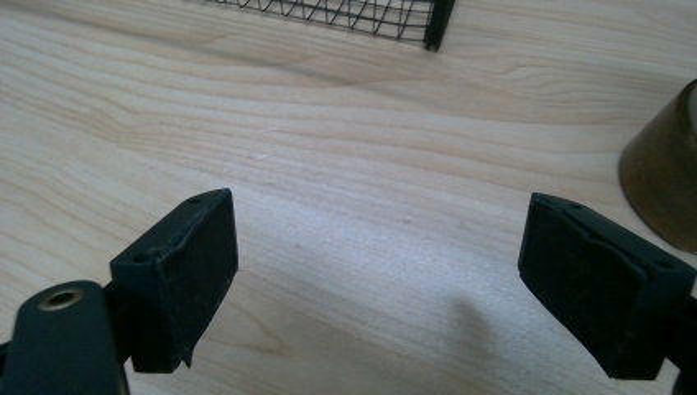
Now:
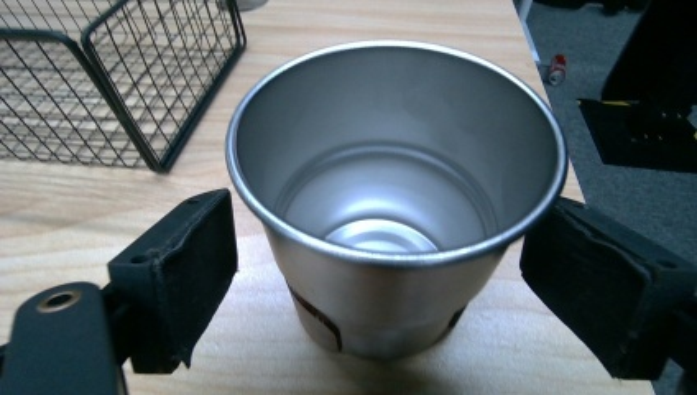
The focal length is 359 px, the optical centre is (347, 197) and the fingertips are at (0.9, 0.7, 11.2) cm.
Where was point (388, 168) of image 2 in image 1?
out of view
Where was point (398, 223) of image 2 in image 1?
out of view
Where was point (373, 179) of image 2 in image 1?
out of view
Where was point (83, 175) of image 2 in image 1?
[345, 39]
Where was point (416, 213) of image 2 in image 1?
out of view
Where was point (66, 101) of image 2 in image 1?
out of view
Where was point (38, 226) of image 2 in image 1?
[319, 81]
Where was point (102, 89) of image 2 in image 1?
out of view
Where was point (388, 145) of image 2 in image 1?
out of view
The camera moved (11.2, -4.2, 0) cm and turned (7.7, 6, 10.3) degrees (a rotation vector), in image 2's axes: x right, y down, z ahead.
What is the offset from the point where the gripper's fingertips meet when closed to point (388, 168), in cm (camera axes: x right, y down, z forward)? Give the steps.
Same point in image 1: out of view, so can't triangulate
Estimated depth ≈ 12.4 cm
Right of the camera = (x − centre x) × depth / focal length = (388 − 347) × 12.4 / 359 = 1.4 cm
Down from the camera = (y − centre y) × depth / focal length = (168 − 197) × 12.4 / 359 = -1.0 cm
Offset = (right, down, depth) − fingertips = (1.4, -1.0, 12.4) − (0.9, 0.7, 11.2) = (0.5, -1.7, 1.2) cm
Would the fingertips close on that exact spot? no
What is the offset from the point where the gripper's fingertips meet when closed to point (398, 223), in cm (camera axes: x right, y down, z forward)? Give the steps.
Same point in image 1: out of view, so can't triangulate
Estimated depth ≈ 13.6 cm
Right of the camera = (x − centre x) × depth / focal length = (398 − 347) × 13.6 / 359 = 1.9 cm
Down from the camera = (y − centre y) × depth / focal length = (223 − 197) × 13.6 / 359 = 1.0 cm
Offset = (right, down, depth) − fingertips = (1.9, 1.0, 13.6) − (0.9, 0.7, 11.2) = (1.0, 0.3, 2.4) cm
Would the fingertips close on that exact spot? no
